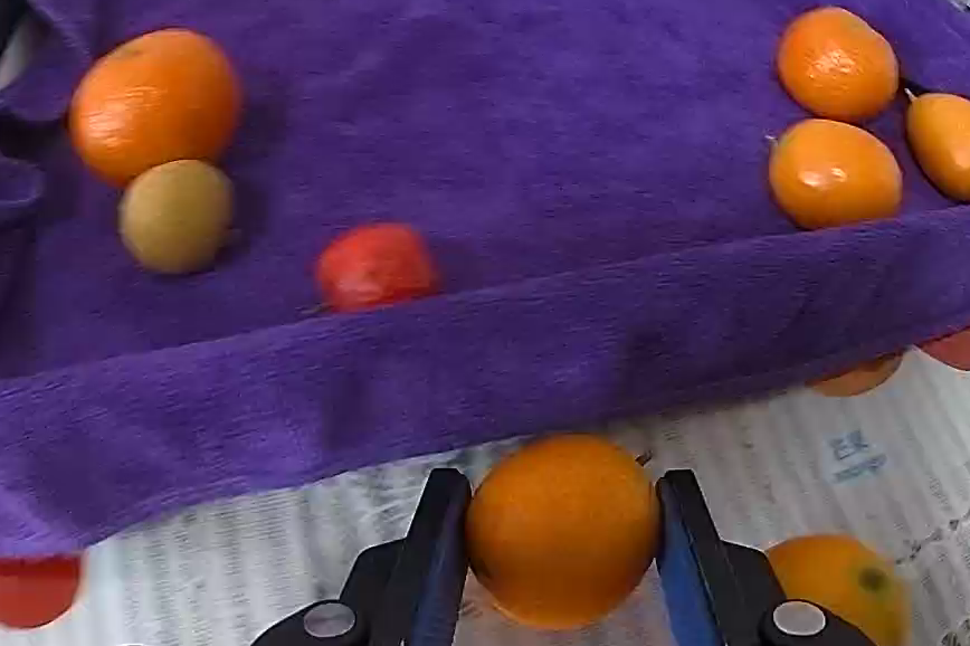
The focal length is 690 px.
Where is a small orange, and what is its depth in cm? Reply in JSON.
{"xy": [562, 531], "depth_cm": 10.0}
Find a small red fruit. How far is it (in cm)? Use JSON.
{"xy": [374, 266], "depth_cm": 12.3}
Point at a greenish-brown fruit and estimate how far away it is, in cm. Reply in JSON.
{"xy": [177, 216], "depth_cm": 12.5}
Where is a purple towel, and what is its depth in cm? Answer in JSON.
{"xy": [462, 76], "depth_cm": 18.9}
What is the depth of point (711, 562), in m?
0.088
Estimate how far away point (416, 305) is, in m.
0.107
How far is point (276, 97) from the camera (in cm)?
17.1
